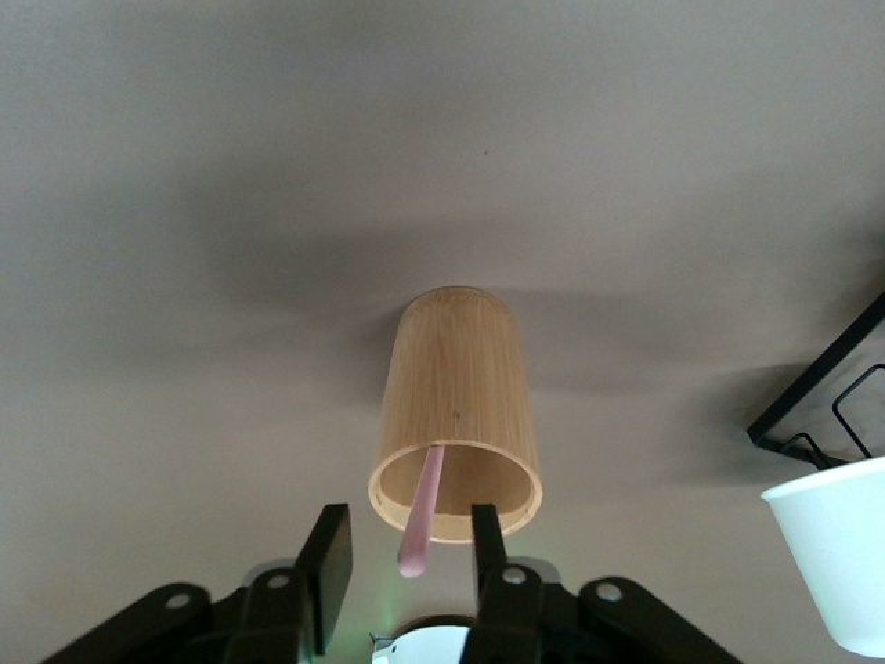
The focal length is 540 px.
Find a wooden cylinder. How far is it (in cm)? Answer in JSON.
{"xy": [457, 393], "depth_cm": 25.6}
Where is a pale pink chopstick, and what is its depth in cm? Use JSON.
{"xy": [416, 538], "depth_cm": 16.5}
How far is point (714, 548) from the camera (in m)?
0.494
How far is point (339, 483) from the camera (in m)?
0.452
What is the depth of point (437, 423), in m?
0.242
